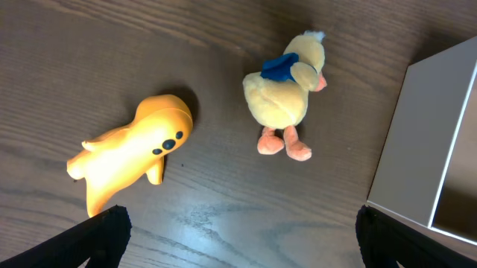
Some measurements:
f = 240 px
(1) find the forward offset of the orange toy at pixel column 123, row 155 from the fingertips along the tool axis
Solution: about 0.138 m
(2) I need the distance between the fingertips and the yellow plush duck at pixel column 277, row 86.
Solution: about 0.181 m
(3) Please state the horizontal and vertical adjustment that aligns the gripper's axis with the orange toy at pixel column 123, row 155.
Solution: left 0.117 m; down 0.054 m
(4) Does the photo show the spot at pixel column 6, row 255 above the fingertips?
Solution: no
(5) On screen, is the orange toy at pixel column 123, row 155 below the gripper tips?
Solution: no
